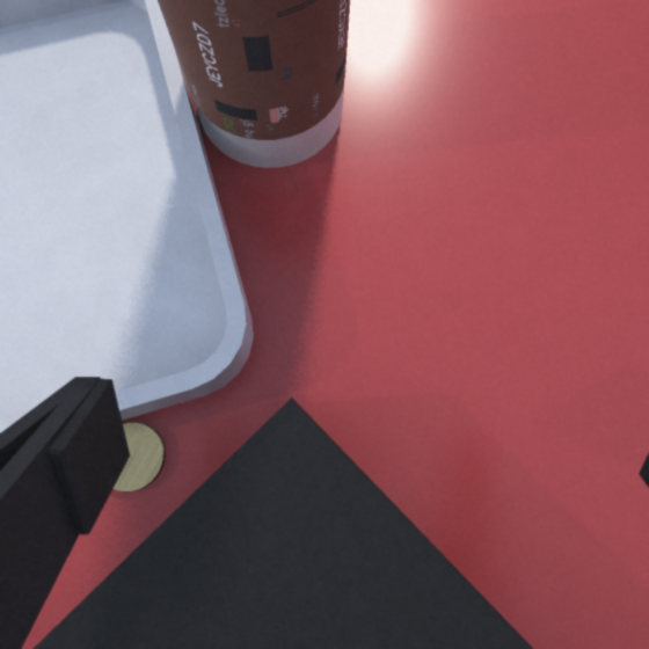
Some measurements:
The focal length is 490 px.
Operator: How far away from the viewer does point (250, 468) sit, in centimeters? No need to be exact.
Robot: 12 cm
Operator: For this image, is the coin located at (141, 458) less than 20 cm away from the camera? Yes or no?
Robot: Yes
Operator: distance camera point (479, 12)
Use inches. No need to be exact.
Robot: 7 in
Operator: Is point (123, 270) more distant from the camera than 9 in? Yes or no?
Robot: No
